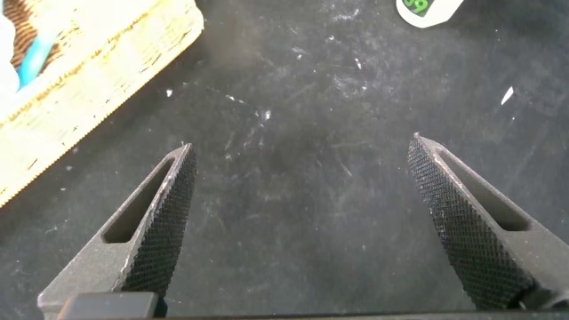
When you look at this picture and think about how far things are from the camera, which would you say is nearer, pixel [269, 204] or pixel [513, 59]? It looks like pixel [269, 204] is nearer.
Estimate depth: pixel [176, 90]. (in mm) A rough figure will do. About 260 millimetres from the camera.
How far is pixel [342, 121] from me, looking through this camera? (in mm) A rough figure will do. Roughly 259 millimetres from the viewpoint.
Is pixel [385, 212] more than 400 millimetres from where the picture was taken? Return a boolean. False
